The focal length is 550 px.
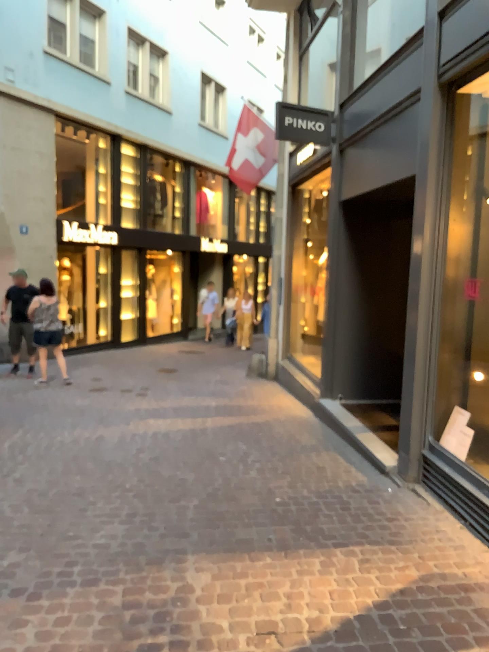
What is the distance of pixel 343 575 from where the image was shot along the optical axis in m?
2.61

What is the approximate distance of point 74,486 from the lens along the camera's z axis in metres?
3.84

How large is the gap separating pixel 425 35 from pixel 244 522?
345cm

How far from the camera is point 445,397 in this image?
3.98 m

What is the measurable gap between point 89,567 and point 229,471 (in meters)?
1.68

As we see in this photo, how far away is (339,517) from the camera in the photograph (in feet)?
11.0

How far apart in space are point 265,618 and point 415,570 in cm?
85

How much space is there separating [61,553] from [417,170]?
334 cm

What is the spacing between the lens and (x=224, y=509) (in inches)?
136

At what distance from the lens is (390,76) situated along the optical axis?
4695 millimetres

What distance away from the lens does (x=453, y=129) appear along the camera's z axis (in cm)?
376

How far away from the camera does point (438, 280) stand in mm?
3855

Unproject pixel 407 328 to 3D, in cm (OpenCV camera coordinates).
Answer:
(121, 7, 406)

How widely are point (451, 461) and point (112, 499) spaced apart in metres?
2.24

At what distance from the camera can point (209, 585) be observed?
2520 mm

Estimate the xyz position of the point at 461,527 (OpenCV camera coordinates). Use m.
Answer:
(1.27, 1.22, 3.22)

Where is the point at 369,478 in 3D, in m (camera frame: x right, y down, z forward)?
(0.93, 1.18, 4.06)
